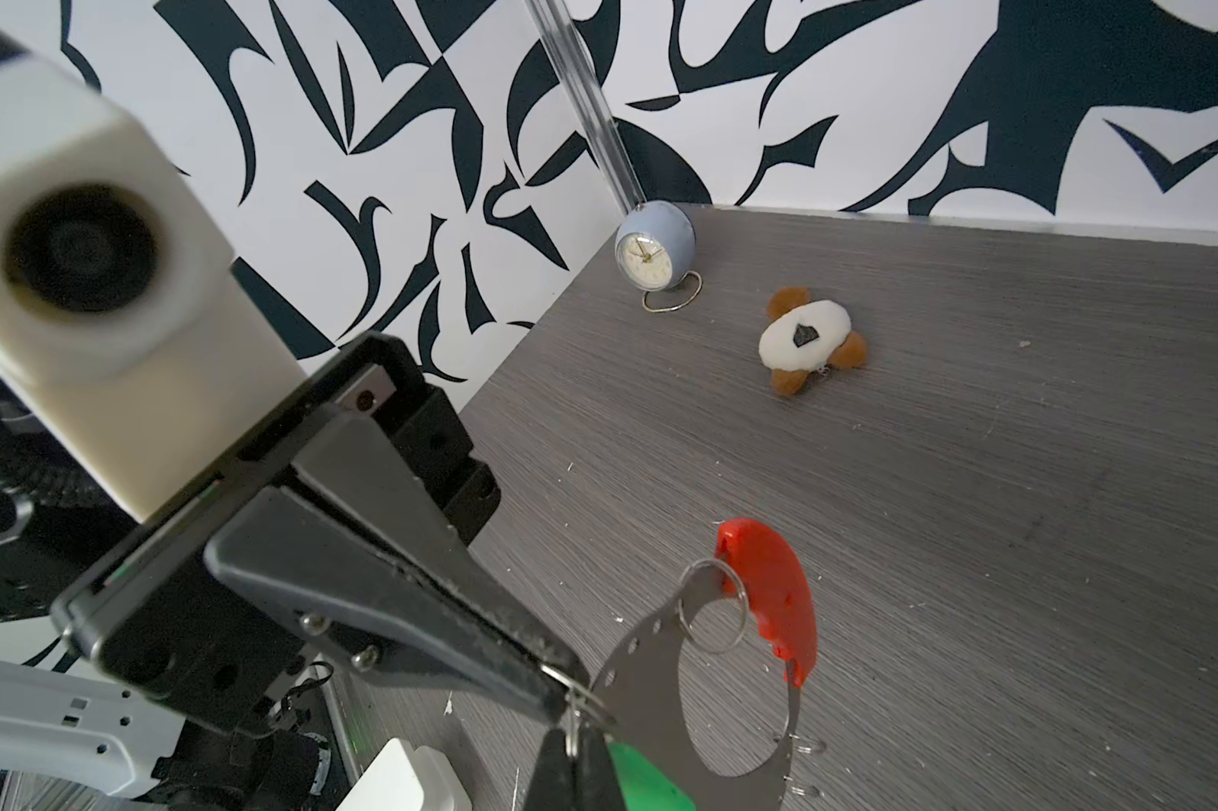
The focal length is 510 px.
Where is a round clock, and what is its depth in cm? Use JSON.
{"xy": [654, 236], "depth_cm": 55.0}
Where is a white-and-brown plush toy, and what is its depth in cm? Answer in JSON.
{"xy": [806, 341], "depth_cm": 43.7}
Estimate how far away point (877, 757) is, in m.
0.294
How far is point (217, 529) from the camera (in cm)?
11.3
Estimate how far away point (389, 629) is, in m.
0.105
